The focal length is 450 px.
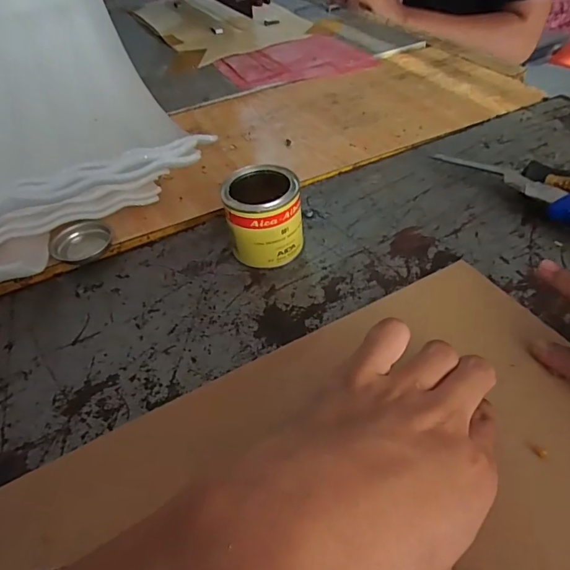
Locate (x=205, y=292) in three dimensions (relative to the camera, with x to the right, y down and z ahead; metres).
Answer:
(-0.059, 0.005, 0.332)

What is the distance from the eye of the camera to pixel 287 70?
61.7 cm

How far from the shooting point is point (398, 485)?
0.140 m

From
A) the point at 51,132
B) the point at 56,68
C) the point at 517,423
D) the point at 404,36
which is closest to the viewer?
the point at 517,423

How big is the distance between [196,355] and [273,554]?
18.7 centimetres

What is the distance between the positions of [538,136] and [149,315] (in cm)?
40.1

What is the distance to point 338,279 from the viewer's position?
0.329 m

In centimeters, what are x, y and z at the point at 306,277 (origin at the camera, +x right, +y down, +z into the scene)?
(1.6, -0.5, 33.4)

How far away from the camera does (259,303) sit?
319 mm

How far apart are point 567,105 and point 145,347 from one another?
0.490m

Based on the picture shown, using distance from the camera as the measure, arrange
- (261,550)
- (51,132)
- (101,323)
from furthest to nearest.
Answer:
(51,132) → (101,323) → (261,550)

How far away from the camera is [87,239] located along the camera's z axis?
1.242ft

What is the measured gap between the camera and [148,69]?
666 mm

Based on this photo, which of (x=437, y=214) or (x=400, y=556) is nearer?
(x=400, y=556)

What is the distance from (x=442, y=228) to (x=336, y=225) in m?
0.084

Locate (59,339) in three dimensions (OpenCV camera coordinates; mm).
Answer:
(-157, 38, 312)

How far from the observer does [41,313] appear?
33.3 centimetres

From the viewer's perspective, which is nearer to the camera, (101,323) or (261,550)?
(261,550)

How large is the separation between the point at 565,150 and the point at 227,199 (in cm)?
32.2

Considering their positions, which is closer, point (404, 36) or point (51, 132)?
point (51, 132)

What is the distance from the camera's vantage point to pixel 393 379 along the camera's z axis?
18.8cm

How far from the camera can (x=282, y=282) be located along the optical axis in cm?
33.2

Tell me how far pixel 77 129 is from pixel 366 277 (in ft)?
0.971
